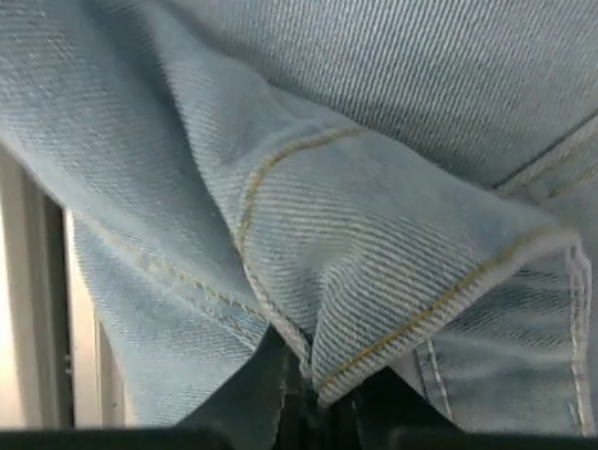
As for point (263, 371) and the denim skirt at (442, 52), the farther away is the denim skirt at (442, 52).
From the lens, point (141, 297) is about 15.1 cm away.
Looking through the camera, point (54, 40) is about 11.5 cm away.
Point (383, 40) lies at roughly 12.5 cm from the camera.
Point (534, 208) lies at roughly 12.8 cm from the camera.
